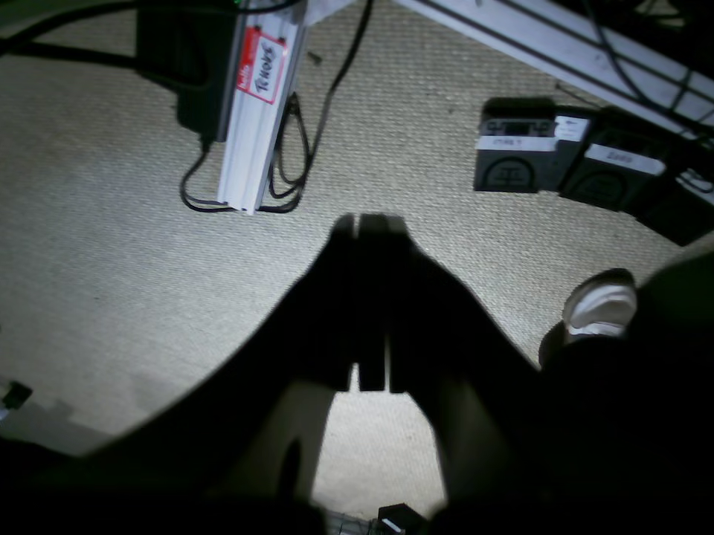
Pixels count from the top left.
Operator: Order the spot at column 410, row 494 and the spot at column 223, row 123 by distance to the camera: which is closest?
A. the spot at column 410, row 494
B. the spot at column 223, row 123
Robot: B
